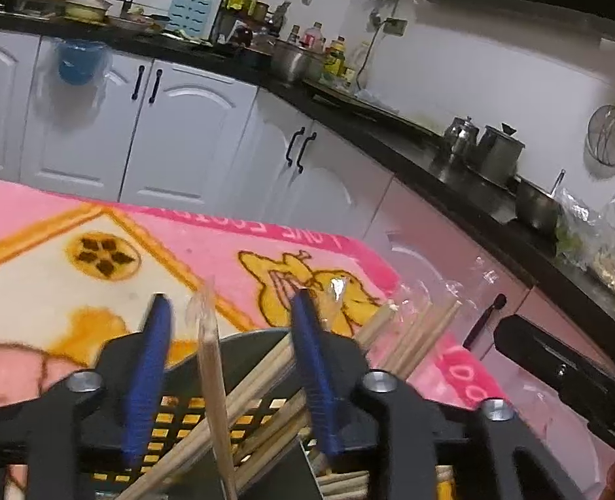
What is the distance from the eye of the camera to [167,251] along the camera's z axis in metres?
0.482

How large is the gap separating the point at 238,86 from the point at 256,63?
27.8 cm

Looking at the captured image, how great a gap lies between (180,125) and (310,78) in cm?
53.4

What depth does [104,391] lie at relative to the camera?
0.073 metres

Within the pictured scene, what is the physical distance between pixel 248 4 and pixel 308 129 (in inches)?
37.73

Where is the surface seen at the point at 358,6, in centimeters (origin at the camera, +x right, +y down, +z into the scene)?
(31.7, -121.8, 179.3)

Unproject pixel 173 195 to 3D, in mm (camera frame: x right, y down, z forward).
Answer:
(-527, -215, 1526)

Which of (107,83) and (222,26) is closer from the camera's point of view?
(107,83)

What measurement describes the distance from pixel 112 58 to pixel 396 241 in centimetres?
107.9

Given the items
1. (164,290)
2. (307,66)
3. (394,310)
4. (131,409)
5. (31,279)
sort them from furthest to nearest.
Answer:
(307,66)
(164,290)
(31,279)
(394,310)
(131,409)

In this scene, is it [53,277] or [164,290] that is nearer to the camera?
[53,277]

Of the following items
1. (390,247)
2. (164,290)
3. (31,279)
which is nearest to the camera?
(31,279)

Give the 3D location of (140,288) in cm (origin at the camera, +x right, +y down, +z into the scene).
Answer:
(-17.6, 4.4, 40.2)

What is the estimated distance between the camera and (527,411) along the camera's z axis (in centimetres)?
51.3

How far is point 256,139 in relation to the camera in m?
1.409

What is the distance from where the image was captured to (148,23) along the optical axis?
52.89 inches

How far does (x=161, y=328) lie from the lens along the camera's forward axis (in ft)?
0.346

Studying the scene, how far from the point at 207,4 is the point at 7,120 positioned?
107.6cm

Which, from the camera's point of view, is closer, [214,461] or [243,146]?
[214,461]

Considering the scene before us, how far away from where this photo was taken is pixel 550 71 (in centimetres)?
100.4

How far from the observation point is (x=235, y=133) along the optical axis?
147.3cm

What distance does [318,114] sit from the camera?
3.519 ft

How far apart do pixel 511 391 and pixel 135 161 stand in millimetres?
1385
